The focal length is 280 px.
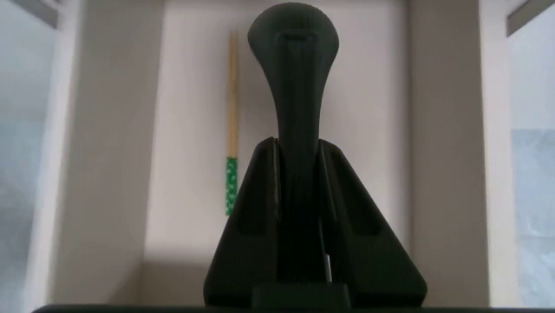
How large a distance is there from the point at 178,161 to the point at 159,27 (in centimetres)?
17.4

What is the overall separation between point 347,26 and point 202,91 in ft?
0.674

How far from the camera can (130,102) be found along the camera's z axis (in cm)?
31.0

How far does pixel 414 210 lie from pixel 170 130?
30.7 cm

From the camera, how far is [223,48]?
376 millimetres

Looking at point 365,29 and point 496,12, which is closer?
point 496,12

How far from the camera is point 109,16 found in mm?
273

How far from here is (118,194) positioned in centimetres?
29.7

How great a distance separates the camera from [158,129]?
0.361 metres

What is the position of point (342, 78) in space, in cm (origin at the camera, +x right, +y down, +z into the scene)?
(8.3, -9.8, 35.5)

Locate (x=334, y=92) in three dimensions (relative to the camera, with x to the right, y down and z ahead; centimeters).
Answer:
(7.2, -7.9, 35.3)

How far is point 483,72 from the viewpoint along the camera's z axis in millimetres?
202

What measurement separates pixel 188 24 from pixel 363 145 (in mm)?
280

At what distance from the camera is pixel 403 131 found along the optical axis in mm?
336

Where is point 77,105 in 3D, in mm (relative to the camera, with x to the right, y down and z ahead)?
(-169, -43, 239)

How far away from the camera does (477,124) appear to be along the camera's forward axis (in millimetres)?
207

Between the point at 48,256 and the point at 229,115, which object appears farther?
the point at 229,115

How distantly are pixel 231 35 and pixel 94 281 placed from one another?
0.321 meters

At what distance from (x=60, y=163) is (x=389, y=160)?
0.327 m

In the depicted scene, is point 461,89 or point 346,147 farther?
point 346,147

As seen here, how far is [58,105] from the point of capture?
0.227 metres
